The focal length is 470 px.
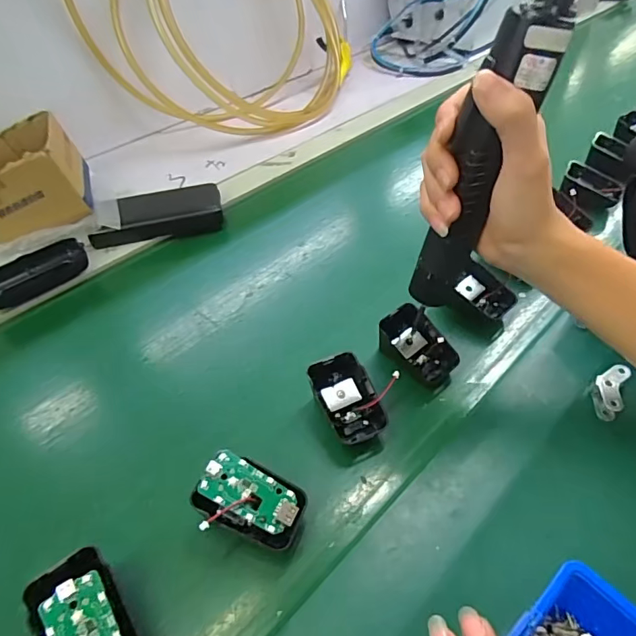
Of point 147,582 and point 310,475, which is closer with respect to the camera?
point 147,582

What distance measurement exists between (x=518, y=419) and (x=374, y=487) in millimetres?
133

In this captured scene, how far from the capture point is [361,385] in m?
0.372

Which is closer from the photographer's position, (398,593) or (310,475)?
(398,593)

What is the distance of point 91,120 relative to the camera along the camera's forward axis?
0.714m

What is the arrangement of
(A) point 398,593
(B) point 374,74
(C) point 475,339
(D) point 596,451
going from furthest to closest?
(B) point 374,74 > (C) point 475,339 > (D) point 596,451 > (A) point 398,593

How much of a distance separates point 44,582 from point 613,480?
1.214 ft

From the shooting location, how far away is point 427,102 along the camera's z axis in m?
0.814

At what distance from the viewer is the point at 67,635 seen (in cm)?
24.9

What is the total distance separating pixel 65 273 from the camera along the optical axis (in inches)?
19.84

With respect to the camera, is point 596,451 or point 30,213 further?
point 30,213

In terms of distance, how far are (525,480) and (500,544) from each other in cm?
5.2

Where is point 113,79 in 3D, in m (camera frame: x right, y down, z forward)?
(-0.304, -0.355, 0.692)

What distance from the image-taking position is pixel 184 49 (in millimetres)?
650

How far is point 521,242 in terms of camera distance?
0.306m

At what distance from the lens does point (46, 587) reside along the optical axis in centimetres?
25.9

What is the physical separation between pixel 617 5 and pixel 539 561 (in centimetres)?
148.7

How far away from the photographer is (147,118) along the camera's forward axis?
750 millimetres

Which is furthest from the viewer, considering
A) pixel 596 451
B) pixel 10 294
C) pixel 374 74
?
pixel 374 74

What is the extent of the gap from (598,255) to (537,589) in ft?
0.691

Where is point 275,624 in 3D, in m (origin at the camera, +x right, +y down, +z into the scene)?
(-0.025, 0.181, 0.275)

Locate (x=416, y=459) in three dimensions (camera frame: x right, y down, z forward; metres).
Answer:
(0.074, 0.106, 0.350)

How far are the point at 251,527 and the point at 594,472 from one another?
0.243 meters
